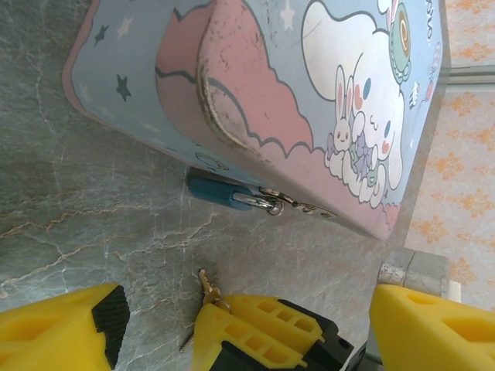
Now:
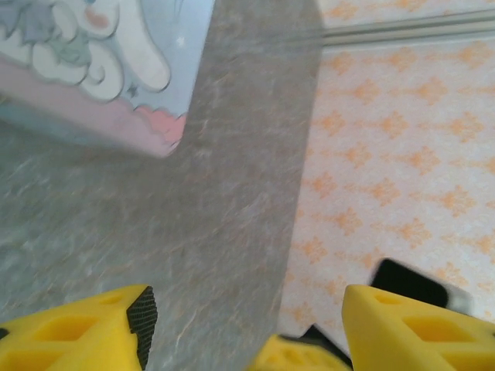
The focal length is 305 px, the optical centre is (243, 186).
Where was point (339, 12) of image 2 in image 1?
[470, 53]
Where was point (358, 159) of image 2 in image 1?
[477, 208]
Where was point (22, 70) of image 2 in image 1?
[355, 200]
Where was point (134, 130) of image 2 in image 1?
[380, 224]
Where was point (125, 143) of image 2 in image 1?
[374, 236]
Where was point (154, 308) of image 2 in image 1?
on the gripper
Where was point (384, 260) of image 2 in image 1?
moved
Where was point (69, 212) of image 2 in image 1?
[270, 263]
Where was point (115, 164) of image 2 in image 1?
[299, 221]
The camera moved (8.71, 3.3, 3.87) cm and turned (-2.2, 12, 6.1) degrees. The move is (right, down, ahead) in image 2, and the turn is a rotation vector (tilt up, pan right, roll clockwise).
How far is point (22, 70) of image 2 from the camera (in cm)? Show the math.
In image 1: (355, 200)
Lens distortion: small
Without the rotation = (355, 200) rotated by (2.2, -12, -6.1) degrees = (287, 180)
Disparity in x = 287 - 22 = 265 px
Pixels from centre = 287 - 243 = 44 px
Depth = (focal length · move right - pixels from centre · move ahead) / disparity = (305 · 8.71 - 44 · 3.87) / 265 = (2656.55 - 170.28) / 265 = 2486.27 / 265 = 9.4 cm
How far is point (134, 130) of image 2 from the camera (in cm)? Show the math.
In image 1: (380, 224)
Lens distortion: small
Without the rotation = (380, 224) rotated by (2.2, -12, -6.1) degrees = (311, 200)
Disparity in x = 311 - 134 = 177 px
Pixels from centre = 311 - 243 = 68 px
Depth = (focal length · move right - pixels from centre · move ahead) / disparity = (305 · 8.71 - 68 · 3.87) / 177 = (2656.55 - 263.16) / 177 = 2393.39 / 177 = 13.5 cm
